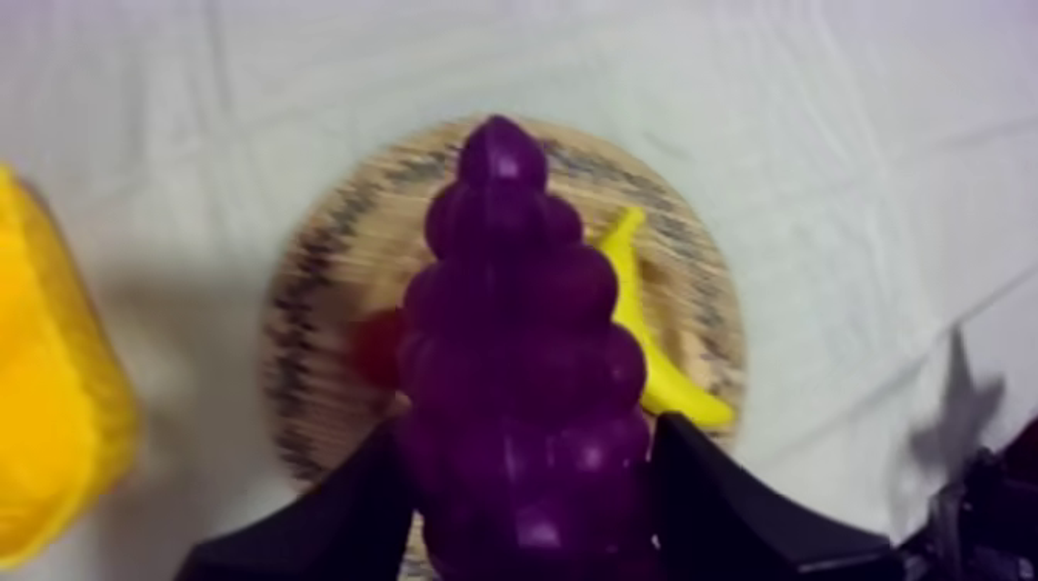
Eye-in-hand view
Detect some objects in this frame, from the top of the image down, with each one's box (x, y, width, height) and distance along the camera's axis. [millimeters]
round woven basket: [261, 117, 484, 462]; 365 mm
yellow plastic object: [0, 165, 137, 405]; 324 mm
yellow plastic object: [596, 207, 138, 221]; 361 mm
red toy fruit: [352, 307, 54, 82]; 332 mm

